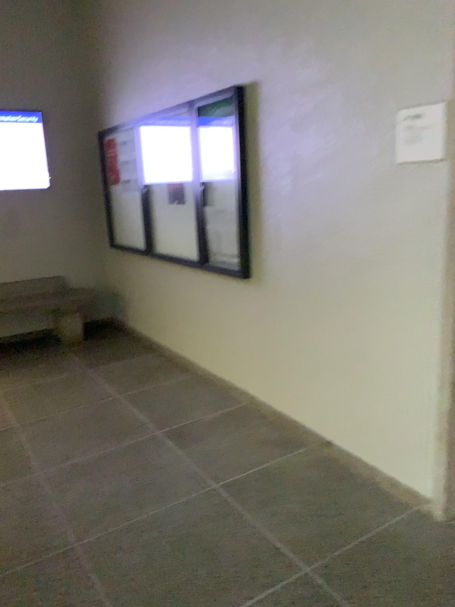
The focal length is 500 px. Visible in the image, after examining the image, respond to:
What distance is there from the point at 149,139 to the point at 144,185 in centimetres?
39

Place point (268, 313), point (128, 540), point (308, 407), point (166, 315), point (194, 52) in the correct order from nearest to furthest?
point (128, 540), point (308, 407), point (268, 313), point (194, 52), point (166, 315)

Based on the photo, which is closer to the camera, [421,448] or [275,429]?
[421,448]

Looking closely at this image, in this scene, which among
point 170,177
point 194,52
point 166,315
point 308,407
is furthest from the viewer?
point 166,315

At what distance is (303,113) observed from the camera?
2523mm

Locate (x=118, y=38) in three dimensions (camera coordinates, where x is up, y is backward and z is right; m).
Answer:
(2.25, -4.38, -0.94)

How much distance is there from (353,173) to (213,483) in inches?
64.2

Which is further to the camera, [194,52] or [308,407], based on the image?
[194,52]

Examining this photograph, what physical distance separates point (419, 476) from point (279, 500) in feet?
2.08

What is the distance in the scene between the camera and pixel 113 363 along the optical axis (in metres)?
4.28

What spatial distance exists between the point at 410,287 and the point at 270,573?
4.16 feet

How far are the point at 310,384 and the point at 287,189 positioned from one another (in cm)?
108

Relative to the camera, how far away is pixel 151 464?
105 inches

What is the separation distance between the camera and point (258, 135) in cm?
287

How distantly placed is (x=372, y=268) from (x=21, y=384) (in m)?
2.87

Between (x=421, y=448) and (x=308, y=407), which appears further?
(x=308, y=407)

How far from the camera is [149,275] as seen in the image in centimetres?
456

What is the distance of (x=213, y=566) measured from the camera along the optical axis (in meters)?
1.95

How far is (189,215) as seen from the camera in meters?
3.72

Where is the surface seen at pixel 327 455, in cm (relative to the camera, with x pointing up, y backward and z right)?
(-85, -269, 54)

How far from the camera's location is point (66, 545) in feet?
6.92

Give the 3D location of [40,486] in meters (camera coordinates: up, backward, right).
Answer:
(-0.95, -2.53, -0.94)

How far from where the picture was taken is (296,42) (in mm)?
2498
